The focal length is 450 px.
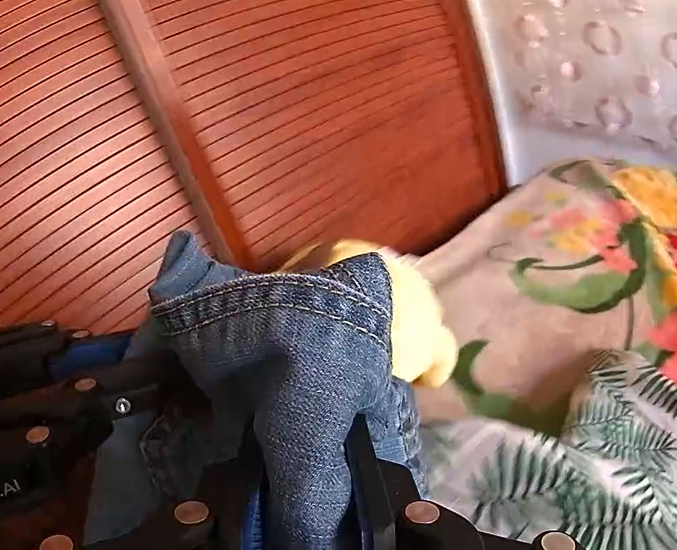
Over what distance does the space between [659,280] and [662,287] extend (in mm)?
17

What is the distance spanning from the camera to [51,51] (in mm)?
378

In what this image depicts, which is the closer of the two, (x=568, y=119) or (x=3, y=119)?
(x=3, y=119)

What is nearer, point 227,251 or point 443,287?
point 227,251

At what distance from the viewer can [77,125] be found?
42.1cm

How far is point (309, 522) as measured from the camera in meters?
0.081

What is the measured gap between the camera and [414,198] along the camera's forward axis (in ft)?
2.488

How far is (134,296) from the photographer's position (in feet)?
1.665

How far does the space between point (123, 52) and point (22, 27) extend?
0.429 ft

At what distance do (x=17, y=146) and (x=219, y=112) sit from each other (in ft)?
0.784

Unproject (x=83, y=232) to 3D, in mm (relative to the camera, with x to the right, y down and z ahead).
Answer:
(-289, -54, 452)

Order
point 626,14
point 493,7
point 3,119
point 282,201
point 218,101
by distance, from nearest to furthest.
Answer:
point 3,119, point 218,101, point 282,201, point 626,14, point 493,7

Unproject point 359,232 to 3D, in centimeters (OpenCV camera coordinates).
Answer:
(3.3, -6.5, 68.5)

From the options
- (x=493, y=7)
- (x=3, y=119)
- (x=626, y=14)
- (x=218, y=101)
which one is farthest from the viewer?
(x=493, y=7)

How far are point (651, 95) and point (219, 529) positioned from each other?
71.21 inches

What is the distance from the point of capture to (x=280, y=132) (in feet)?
1.826

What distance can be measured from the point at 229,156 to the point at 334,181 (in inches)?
6.71

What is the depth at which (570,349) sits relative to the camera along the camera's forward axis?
554 millimetres

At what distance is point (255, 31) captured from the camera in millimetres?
502

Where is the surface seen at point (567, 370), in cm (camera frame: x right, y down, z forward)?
(30.6, 11.9, 52.7)

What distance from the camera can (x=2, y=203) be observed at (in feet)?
1.244

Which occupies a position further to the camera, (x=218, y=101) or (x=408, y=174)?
(x=408, y=174)

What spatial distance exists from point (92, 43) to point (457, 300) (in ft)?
2.099
